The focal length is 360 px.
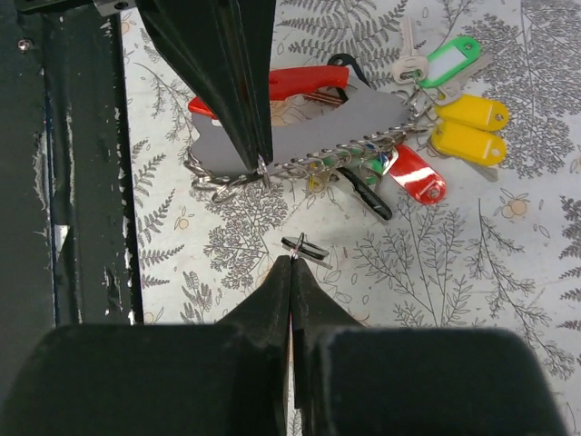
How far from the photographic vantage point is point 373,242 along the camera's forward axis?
0.241 metres

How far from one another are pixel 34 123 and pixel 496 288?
0.366m

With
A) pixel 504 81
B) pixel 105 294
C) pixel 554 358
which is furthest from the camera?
pixel 105 294

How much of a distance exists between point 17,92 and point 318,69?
0.831 feet

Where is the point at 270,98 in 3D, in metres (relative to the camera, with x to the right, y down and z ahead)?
(-0.014, -0.077, 0.221)

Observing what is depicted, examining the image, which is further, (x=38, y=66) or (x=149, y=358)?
(x=38, y=66)

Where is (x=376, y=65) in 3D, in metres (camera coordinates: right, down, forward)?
(0.060, -0.113, 0.256)

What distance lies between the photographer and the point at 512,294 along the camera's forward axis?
22.5cm

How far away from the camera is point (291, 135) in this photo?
201 millimetres

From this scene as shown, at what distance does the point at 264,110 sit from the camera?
14.9cm

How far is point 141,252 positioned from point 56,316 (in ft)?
0.262

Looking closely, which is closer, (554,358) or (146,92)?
(554,358)

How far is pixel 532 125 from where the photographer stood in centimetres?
23.6

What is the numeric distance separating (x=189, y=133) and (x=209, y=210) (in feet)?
0.204

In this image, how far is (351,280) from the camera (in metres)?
0.240

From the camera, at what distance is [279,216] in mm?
252

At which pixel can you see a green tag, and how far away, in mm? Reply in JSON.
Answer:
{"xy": [454, 59], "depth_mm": 248}

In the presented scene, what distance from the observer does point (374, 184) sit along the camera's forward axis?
0.806 feet
